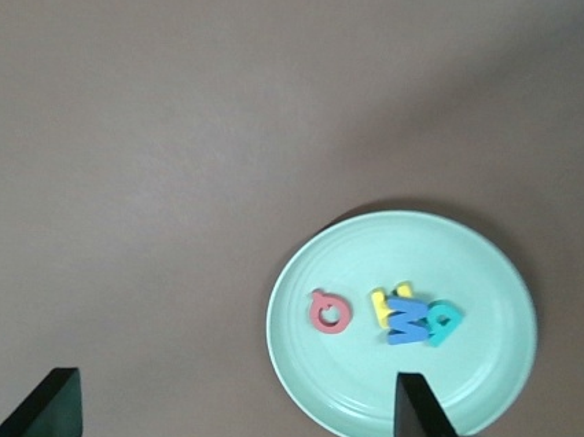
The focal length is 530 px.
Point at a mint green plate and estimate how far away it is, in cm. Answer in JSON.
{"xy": [338, 377], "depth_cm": 44.0}
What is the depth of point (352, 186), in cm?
40.8
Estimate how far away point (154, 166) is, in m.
0.430
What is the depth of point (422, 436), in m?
0.122
